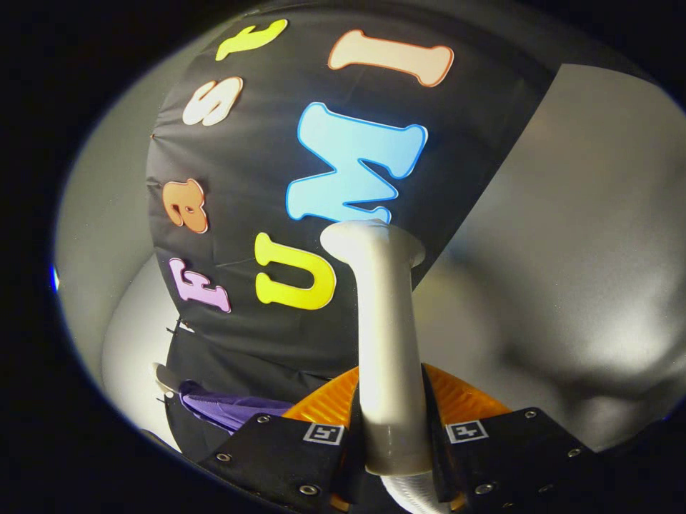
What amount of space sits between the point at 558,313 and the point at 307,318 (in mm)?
874

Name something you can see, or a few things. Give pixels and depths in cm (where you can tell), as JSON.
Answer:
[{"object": "grey wall", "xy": [594, 285], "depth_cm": 8.7}, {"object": "purple garment", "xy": [229, 410]}]

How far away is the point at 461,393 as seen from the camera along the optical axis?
0.082 meters

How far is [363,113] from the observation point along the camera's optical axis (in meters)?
0.445

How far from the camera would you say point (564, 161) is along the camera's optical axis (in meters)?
0.119

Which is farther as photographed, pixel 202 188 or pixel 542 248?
pixel 202 188

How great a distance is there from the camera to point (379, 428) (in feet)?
0.246

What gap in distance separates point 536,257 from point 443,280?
0.544ft

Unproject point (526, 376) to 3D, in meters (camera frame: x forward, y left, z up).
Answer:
(0.121, -0.141, -0.113)

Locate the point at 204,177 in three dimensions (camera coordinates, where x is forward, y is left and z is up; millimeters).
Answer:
(620, 463, 290)

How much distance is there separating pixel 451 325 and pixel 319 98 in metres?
0.596

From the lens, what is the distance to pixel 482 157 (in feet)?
1.470

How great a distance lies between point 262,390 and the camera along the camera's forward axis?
98.9 cm

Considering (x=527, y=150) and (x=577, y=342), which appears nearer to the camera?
(x=577, y=342)

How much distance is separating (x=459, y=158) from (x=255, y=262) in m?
0.728

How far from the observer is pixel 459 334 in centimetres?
23.4

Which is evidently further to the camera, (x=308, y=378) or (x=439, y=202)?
(x=308, y=378)

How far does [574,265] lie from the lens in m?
0.108
